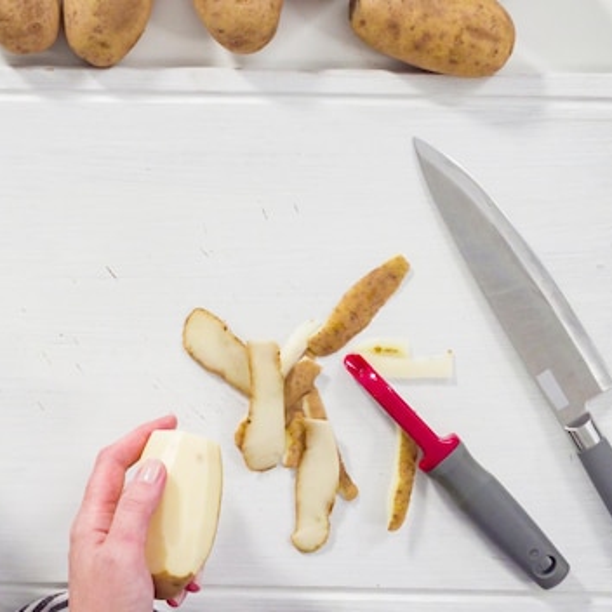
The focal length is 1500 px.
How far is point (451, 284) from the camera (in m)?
0.96
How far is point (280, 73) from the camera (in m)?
0.95
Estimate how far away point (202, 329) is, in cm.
94.8
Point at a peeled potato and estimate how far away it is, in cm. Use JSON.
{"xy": [183, 508], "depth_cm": 86.4}
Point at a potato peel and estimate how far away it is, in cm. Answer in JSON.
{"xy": [315, 485], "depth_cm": 94.4}
